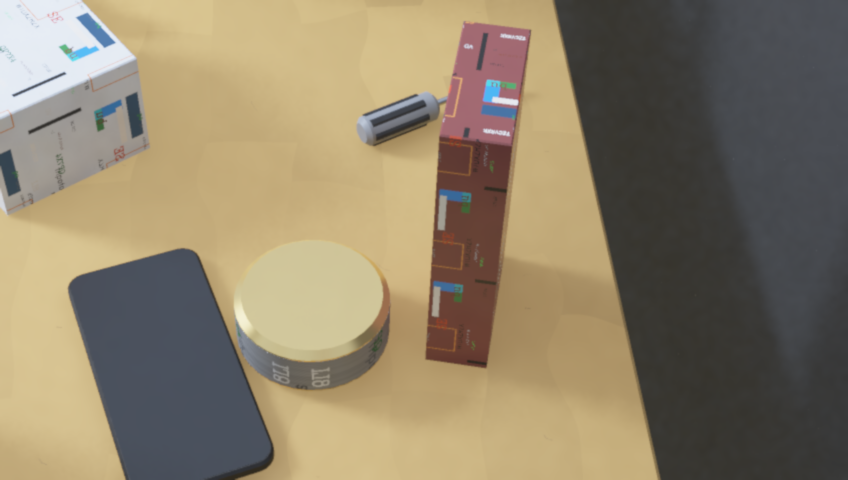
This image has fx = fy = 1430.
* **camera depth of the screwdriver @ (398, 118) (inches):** 35.2
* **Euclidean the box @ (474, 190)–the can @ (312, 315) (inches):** 5.2
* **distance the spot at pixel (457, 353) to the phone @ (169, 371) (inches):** 6.2
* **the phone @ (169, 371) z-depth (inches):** 30.3
